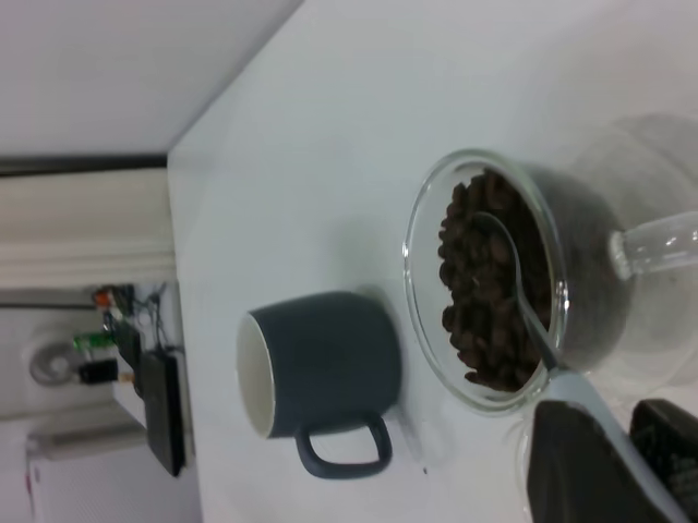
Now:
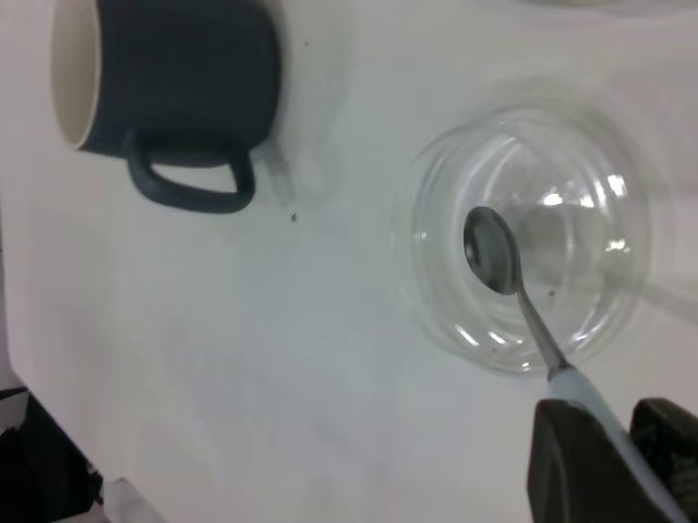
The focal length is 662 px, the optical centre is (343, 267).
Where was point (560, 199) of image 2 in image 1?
hidden
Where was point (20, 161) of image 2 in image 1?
[204, 374]
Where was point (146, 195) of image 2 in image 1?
[311, 473]
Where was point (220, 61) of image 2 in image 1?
[357, 363]
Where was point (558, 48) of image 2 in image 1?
[595, 390]
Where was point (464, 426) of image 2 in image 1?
out of view
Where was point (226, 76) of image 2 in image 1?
[361, 373]
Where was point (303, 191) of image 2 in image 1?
[429, 451]
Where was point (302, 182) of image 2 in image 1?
[428, 443]
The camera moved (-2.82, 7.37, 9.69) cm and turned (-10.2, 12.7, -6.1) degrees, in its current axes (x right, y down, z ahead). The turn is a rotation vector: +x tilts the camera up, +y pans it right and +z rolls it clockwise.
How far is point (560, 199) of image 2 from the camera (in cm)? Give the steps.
Match in image 1: hidden, so can't triangulate
Depth by eye ≈ 20.5 cm
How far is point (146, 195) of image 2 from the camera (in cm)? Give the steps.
Match in image 1: (311, 473)
Lens distortion: small
With the camera's turn undone = (311, 473) rotated by (10.2, -12.7, 6.1) degrees = (148, 342)
Shift in y = 342 - 195 = 147 px
Pixels from centre = 342 - 267 = 75 px
Depth = (focal length * move down - pixels from centre * move ahead) / shift = (662 * 7.37 - 75 * 9.69) / 147 = (4878.94 - 726.75) / 147 = 4152.19 / 147 = 28.2 cm
